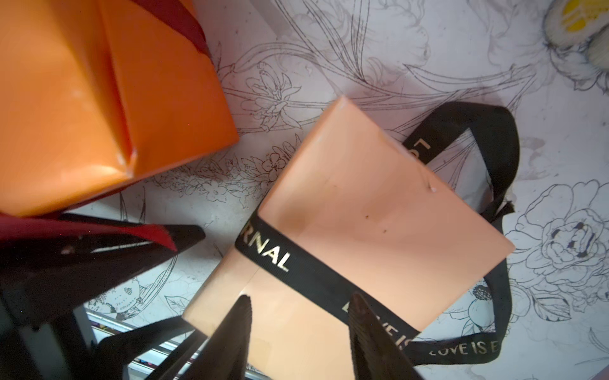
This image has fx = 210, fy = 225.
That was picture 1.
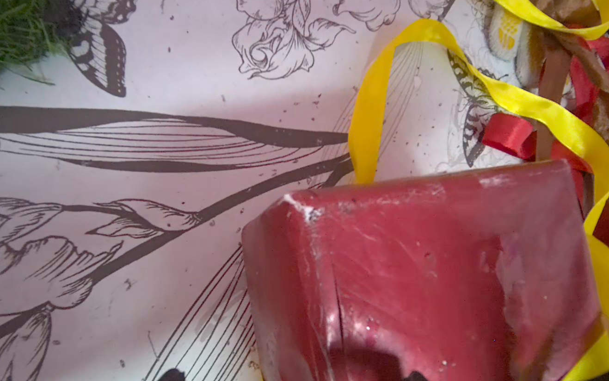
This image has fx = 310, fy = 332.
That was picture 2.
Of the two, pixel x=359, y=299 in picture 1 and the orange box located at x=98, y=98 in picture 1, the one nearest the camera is the orange box located at x=98, y=98 in picture 1.
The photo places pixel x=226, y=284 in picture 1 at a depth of 13.2 cm.
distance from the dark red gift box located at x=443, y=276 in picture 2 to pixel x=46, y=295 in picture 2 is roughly 15.2 cm
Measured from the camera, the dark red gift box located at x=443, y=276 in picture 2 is 10.1 cm away.
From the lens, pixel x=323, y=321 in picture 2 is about 8.4 cm away.
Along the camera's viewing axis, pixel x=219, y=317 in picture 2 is 14.4 cm out.
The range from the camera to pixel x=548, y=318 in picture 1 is 21.2 cm.
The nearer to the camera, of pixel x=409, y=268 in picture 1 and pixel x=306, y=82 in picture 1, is pixel x=409, y=268 in picture 1.
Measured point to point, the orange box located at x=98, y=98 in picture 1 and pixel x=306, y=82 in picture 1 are 12.8 cm apart.
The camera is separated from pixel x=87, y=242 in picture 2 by 13.0 cm.
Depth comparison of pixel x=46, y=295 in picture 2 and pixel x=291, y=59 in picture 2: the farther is pixel x=291, y=59 in picture 2.
